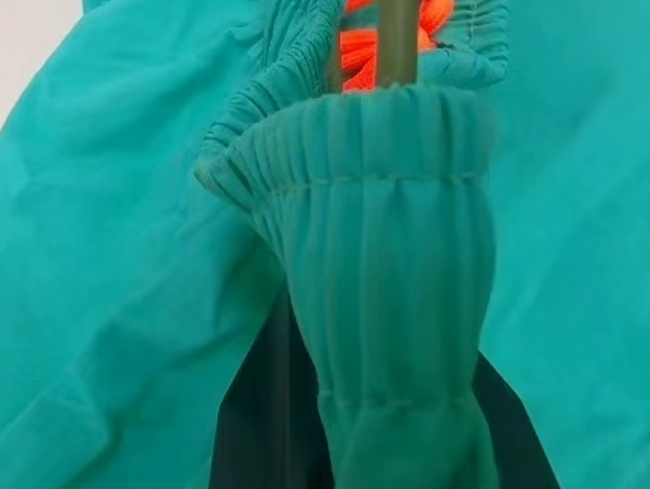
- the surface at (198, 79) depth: 13.7 centimeters.
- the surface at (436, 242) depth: 5.8 centimeters.
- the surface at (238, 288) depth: 11.2 centimeters.
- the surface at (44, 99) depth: 13.9 centimeters.
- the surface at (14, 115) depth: 14.0 centimeters.
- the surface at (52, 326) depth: 12.2 centimeters.
